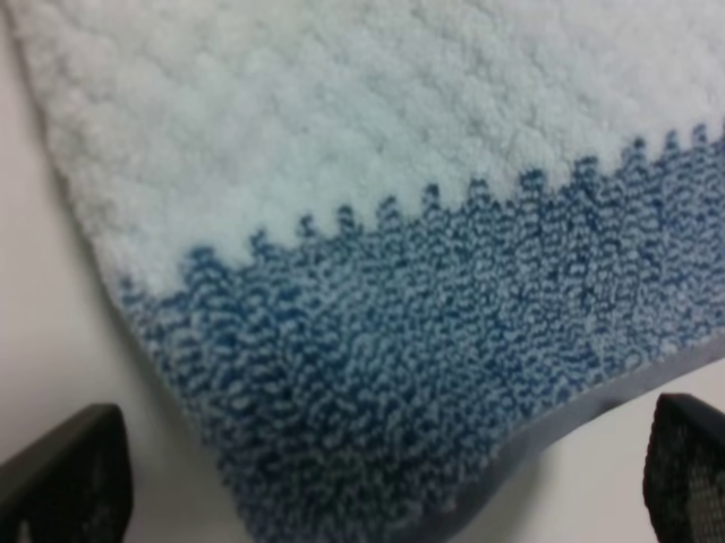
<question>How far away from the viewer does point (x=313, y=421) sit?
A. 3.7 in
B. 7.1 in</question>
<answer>A. 3.7 in</answer>
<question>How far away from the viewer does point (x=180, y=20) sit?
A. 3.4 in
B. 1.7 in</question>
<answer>A. 3.4 in</answer>
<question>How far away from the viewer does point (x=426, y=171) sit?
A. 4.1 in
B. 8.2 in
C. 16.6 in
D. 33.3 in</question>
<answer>A. 4.1 in</answer>
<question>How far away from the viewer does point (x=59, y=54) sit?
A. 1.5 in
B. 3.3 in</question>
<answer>B. 3.3 in</answer>
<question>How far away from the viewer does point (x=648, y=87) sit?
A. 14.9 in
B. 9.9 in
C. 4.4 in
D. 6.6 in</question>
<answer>C. 4.4 in</answer>
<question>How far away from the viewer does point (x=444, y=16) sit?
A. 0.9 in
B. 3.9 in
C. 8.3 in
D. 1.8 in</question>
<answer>B. 3.9 in</answer>
